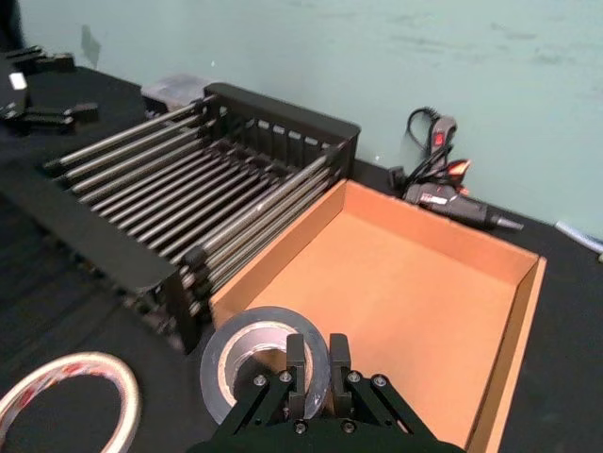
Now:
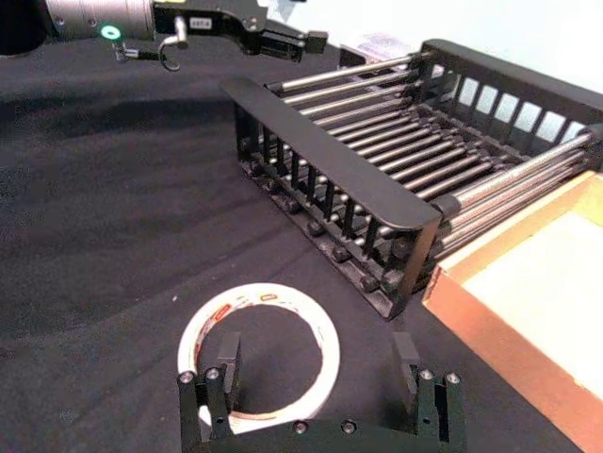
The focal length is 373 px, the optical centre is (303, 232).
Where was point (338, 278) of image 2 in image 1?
[144, 328]
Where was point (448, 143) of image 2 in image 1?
[243, 173]
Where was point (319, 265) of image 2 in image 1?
[127, 320]
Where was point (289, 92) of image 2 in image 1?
[73, 163]
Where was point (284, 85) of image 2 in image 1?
[63, 160]
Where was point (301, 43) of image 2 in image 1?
[68, 119]
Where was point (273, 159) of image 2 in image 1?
hidden
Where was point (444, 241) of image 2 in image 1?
[212, 278]
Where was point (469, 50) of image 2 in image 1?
[242, 90]
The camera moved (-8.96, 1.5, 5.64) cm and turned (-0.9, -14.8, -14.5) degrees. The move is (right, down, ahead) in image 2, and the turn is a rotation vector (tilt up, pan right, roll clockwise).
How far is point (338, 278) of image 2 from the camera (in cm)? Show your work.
Same point in image 1: (144, 328)
Lens distortion: small
Without the rotation = (144, 328) rotated by (0.9, 14.8, 14.5) degrees = (232, 287)
Shift in x = 232 - 338 = -106 px
Pixels from centre = 232 - 303 = -71 px
Depth = (focal length * move right - pixels from centre * move ahead) / shift = (373 * (-8.96) - (-71) * 5.64) / (-106) = (-3342.08 - (-400.44)) / (-106) = -2941.64 / (-106) = 27.8 cm
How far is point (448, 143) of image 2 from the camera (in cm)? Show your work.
Same point in image 1: (243, 173)
Lens distortion: small
Without the rotation = (243, 173) rotated by (0.9, 14.8, 14.5) degrees = (356, 166)
Shift in x = 356 - 448 = -92 px
Pixels from centre = 356 - 303 = 53 px
Depth = (focal length * move right - pixels from centre * move ahead) / shift = (373 * (-8.96) - 53 * 5.64) / (-92) = (-3342.08 - 298.92) / (-92) = -3641 / (-92) = 39.6 cm
